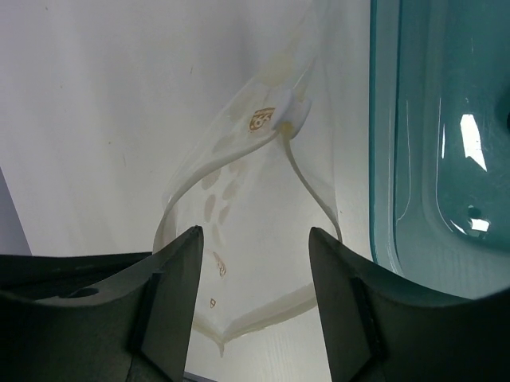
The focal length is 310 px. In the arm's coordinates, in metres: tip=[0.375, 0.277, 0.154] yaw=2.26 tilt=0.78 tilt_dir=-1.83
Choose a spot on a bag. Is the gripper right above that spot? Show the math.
Bag: at (253, 183)
Where the gripper would land: (338, 179)
Error right in the picture ≈ -0.077 m
Error up in the picture ≈ -0.010 m
Picture right, in the arm's axes = (cos(yaw), sin(yaw)) = (cos(2.26), sin(2.26)) = (-0.636, 0.772)
Picture up, in the arm's axes = (-sin(yaw), cos(yaw)) = (-0.772, -0.636)
Move = error right × picture right + error up × picture up = -0.077 × (-0.636, 0.772) + (-0.010) × (-0.772, -0.636) = (0.057, -0.053) m
New position = tip + move = (0.375, 0.277) + (0.057, -0.053) = (0.432, 0.224) m
Distance to move = √(0.057² + (-0.053)²) = 0.078 m
Lined up (within 0.02 m)? 0.078 ≥ 0.02, so no
